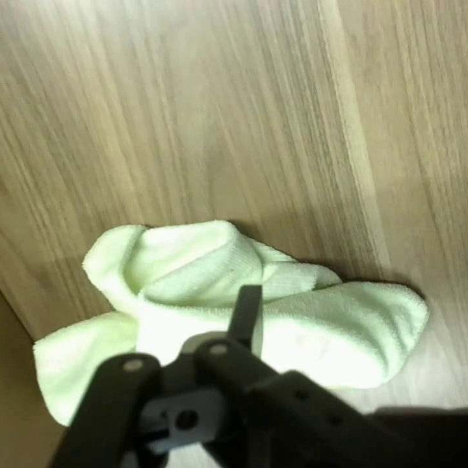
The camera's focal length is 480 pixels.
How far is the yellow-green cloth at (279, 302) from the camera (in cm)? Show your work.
Real size ≈ 25.3 cm
Opposite edges: (58, 329), (406, 287)
Size in pixels = √((406 - 58)² + (329 - 287)²) = 351 px
Depth = focal length × real size / size in pixels = 480 × 25.3 / 351 = 34.6 cm
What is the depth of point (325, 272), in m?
0.337
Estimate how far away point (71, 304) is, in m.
0.375
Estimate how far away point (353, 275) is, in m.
0.364
